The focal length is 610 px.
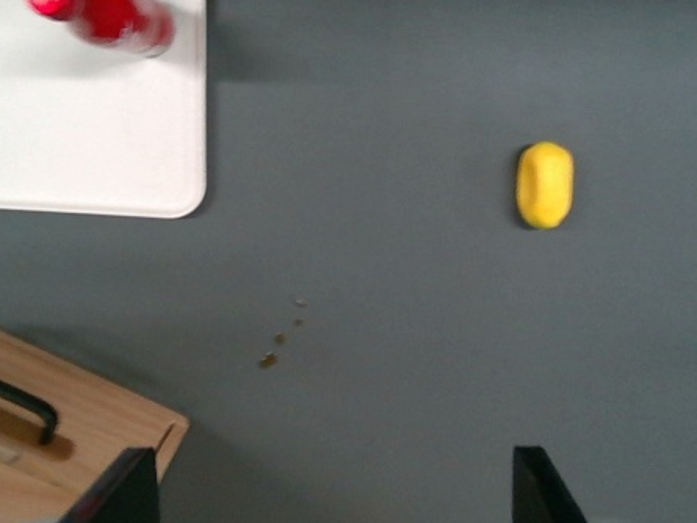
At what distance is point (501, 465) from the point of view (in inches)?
26.41

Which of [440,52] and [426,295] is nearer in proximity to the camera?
[440,52]

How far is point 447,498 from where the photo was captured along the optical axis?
0.68 metres

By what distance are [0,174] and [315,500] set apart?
0.47m

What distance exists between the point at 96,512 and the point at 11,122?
568mm

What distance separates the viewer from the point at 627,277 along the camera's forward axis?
61.3 centimetres

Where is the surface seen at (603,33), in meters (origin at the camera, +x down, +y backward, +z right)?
(-0.213, -0.551, 0.239)

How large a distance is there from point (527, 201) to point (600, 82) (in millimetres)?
134

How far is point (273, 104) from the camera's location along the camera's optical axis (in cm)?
57.1

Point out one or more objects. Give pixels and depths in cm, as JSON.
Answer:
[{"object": "coke bottle", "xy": [101, 11], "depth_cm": 42.7}, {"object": "tray", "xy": [0, 108], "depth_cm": 57.3}]

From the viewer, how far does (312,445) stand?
66.5 cm

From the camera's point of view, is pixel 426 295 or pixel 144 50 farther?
pixel 426 295

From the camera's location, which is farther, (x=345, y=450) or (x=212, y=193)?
(x=345, y=450)

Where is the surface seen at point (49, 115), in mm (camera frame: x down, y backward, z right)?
(-139, -574, -283)

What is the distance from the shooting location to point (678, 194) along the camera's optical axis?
1.937ft

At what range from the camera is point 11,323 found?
630 millimetres

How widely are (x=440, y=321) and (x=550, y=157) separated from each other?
7.83 inches

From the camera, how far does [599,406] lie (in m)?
0.65
